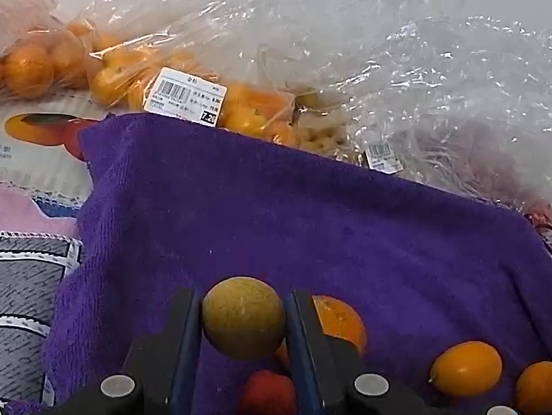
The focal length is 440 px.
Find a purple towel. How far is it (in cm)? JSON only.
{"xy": [187, 205], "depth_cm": 24.2}
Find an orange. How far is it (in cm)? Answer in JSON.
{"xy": [468, 369], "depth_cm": 18.9}
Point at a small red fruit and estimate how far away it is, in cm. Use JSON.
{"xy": [267, 395], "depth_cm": 15.4}
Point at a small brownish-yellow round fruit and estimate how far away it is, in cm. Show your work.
Position in the image: (242, 314)
Edge pixels: (233, 278), (253, 358)
Span in the image = √((253 - 233)² + (358 - 278)²) = 82 px
Physical span ≈ 2.2 cm
Distance from the camera = focal length × physical span / span in the image = 440 × 2.2 / 82 = 11.8 cm
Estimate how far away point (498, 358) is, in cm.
19.3
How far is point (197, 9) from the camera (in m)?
0.301
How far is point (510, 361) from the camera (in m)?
0.227
